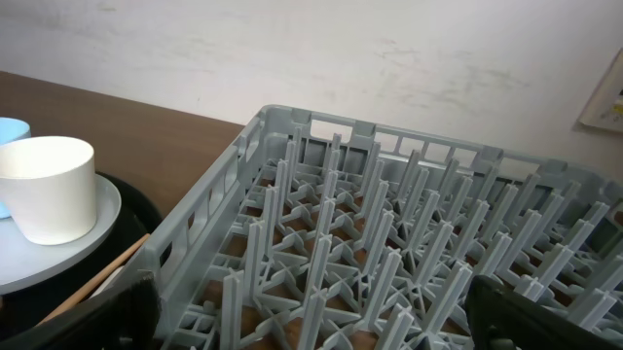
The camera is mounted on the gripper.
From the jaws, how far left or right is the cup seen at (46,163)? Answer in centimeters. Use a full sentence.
The side-to-side move that centers the gripper on the cup seen at (46,163) is 25.3 centimetres to the left.
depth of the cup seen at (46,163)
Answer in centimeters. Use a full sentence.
From the lens, the cup seen at (46,163) is about 30.0 centimetres away.
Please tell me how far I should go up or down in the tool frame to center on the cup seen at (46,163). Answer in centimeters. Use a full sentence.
The up/down move of the end effector in its own frame that lines it up with the cup seen at (46,163) is 4.4 centimetres down.
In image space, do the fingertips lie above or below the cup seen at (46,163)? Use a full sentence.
The fingertips appear below the cup seen at (46,163) in the picture.
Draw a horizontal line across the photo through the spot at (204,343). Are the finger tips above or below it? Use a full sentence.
The finger tips appear above the spot at (204,343) in the photo.
